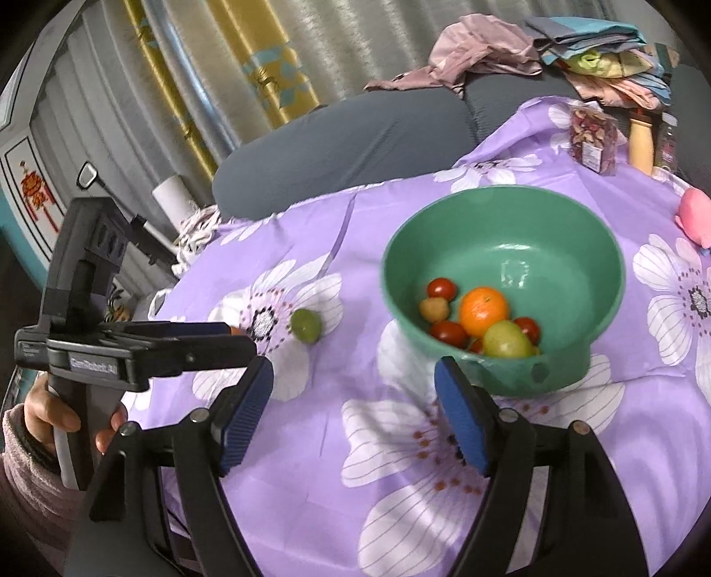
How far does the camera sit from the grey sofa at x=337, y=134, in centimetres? About 56.6 centimetres
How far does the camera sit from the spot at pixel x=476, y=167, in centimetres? About 44.6 centimetres
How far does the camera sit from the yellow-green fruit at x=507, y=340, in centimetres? About 15.9 centimetres
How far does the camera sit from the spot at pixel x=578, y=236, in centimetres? About 18.7 centimetres
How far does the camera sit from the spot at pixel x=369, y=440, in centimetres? About 16.0 centimetres
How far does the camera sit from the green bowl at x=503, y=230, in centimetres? About 26.3 centimetres
